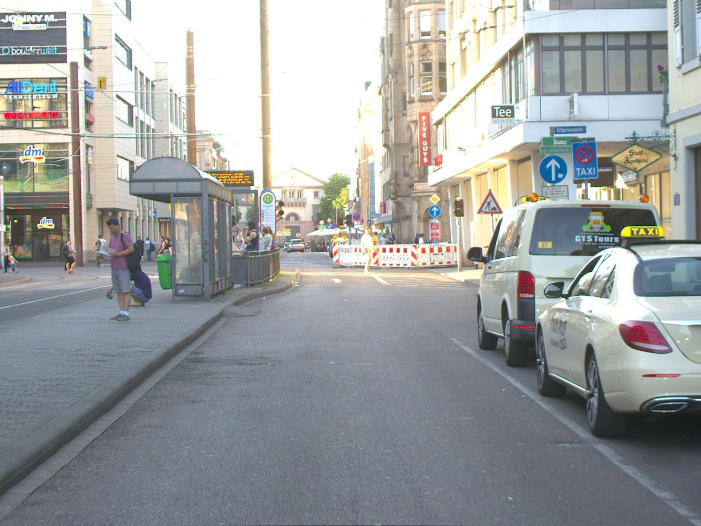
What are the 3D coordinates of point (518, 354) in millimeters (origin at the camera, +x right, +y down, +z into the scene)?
(1980, 1070, 17714)

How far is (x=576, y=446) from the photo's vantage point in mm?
11259

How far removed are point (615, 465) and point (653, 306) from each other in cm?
139

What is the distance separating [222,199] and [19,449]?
2217 cm

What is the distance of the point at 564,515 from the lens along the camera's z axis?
841cm

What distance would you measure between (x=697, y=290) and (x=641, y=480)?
5.85 ft

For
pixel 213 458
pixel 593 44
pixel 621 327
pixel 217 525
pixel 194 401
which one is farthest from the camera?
pixel 593 44

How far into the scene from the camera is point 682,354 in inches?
414

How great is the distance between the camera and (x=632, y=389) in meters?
10.8

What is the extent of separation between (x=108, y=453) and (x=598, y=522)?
3907mm

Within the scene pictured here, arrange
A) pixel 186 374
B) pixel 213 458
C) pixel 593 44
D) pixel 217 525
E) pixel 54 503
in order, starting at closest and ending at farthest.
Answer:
pixel 217 525
pixel 54 503
pixel 213 458
pixel 186 374
pixel 593 44

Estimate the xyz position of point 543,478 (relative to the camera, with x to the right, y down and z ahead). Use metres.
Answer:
(1.24, 1.37, 9.62)

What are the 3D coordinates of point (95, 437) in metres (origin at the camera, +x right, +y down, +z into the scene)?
(-1.96, 1.33, 11.54)

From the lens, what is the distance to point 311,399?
14.0 m

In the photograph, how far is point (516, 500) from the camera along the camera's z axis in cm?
886

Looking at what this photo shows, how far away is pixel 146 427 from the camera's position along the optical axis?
12.2 m

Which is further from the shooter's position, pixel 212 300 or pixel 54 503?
pixel 212 300

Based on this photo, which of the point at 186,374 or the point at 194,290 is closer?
the point at 186,374

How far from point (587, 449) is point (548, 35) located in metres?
34.8

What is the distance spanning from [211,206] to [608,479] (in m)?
22.8

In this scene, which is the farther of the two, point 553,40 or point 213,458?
point 553,40

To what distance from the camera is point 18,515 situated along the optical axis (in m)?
8.33

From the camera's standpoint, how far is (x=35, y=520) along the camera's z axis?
8210 millimetres
